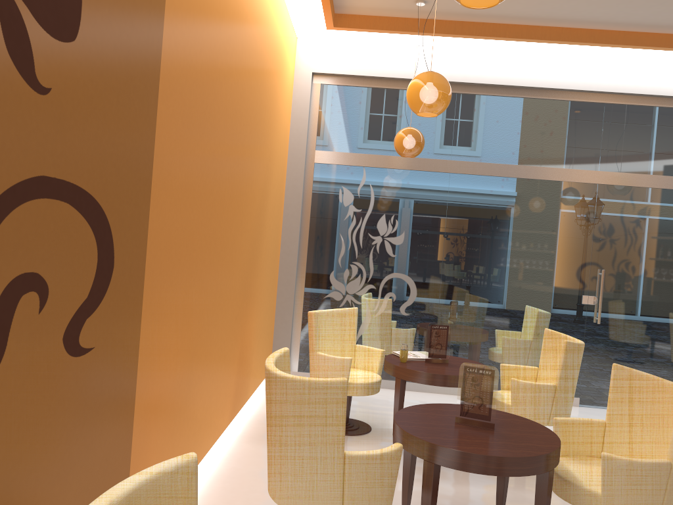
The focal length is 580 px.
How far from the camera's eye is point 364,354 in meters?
5.39

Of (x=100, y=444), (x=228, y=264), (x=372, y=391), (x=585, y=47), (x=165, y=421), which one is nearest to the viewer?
(x=100, y=444)

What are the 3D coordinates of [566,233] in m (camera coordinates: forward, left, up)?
(6.52, -2.57, 0.21)

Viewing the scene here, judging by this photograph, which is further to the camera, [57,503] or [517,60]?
[517,60]

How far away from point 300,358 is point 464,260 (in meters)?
2.18

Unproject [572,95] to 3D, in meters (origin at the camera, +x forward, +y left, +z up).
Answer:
(6.49, -2.63, 1.75)

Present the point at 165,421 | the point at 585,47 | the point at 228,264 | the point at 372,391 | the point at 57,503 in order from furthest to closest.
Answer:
the point at 585,47
the point at 372,391
the point at 228,264
the point at 165,421
the point at 57,503

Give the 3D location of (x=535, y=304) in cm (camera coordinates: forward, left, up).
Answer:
(654, -224, -58)

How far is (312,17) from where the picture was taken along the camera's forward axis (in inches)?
234

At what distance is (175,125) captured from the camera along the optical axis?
2.82 meters

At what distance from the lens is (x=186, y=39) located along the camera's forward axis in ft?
9.49

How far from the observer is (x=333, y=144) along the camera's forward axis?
6641mm

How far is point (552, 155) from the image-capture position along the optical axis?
651cm

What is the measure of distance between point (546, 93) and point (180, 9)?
4.88 metres

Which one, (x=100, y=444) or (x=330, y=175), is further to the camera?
(x=330, y=175)

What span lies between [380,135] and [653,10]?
9.43ft

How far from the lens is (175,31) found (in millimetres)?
2730

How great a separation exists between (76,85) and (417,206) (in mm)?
5038

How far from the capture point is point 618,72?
6.38 m

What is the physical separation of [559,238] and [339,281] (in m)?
2.51

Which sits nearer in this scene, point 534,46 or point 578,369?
point 578,369

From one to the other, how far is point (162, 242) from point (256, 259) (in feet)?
8.00

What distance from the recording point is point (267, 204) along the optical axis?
5.52 metres
